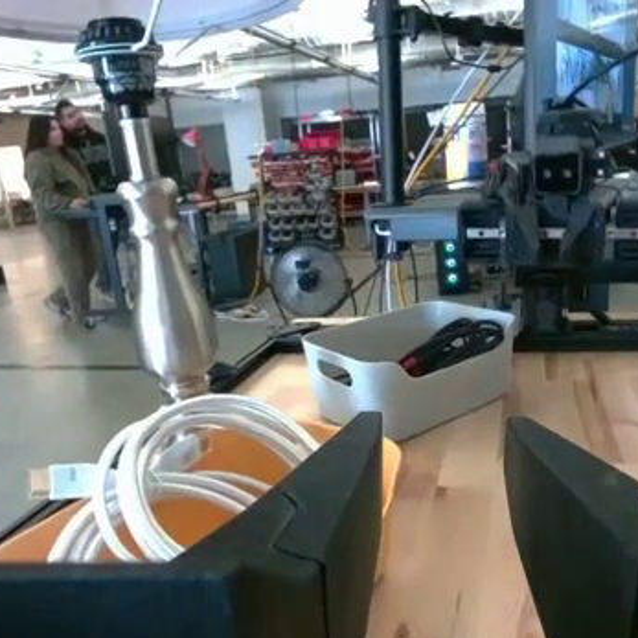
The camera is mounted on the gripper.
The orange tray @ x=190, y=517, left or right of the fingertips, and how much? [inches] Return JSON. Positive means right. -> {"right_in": -4.9}
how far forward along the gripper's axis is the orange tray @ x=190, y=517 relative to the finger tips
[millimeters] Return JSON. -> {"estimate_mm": 184}
